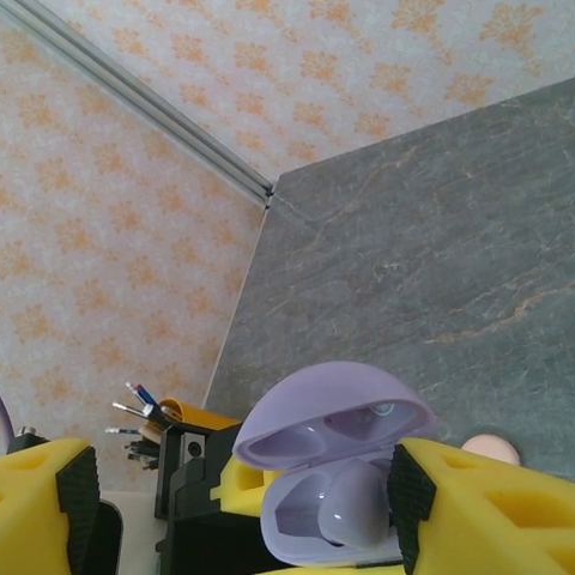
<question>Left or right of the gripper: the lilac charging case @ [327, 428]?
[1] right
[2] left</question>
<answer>[1]</answer>
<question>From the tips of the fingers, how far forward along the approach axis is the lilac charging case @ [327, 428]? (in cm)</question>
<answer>1.7cm</answer>
